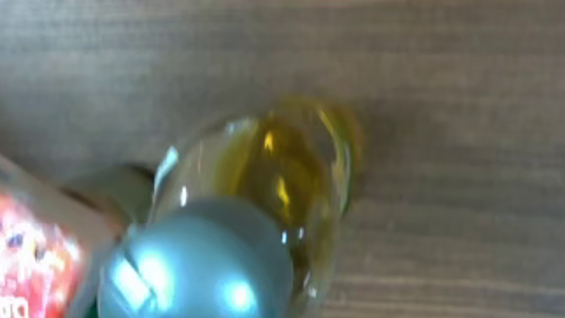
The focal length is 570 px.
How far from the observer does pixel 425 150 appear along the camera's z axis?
242 millimetres

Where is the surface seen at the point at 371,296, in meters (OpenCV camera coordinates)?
(0.039, 0.060, 0.254)

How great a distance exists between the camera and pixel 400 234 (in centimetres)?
24.9

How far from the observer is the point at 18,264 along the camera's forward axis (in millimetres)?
154

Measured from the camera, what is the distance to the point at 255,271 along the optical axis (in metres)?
0.093

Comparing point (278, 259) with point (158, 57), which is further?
point (158, 57)

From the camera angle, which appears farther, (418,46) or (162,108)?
(162,108)

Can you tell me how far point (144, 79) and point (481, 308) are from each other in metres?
0.179

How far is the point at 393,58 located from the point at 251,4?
0.066 metres

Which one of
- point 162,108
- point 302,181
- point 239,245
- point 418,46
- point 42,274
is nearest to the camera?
point 239,245

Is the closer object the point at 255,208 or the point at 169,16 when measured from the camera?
the point at 255,208

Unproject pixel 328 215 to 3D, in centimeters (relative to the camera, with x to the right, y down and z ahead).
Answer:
(1.2, 1.4, 14.4)

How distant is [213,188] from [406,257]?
0.156m

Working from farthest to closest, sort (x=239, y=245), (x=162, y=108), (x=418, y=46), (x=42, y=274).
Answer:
(x=162, y=108) > (x=418, y=46) > (x=42, y=274) > (x=239, y=245)

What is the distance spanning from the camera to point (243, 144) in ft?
0.416

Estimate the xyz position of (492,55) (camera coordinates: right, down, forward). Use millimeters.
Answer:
(85, -42, 233)

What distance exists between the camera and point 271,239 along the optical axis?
10.5 centimetres

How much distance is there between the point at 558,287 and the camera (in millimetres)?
241

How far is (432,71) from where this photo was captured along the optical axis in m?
0.237

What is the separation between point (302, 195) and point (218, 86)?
13.4cm

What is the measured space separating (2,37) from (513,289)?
25.9 cm

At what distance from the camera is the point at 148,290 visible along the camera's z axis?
3.50 inches
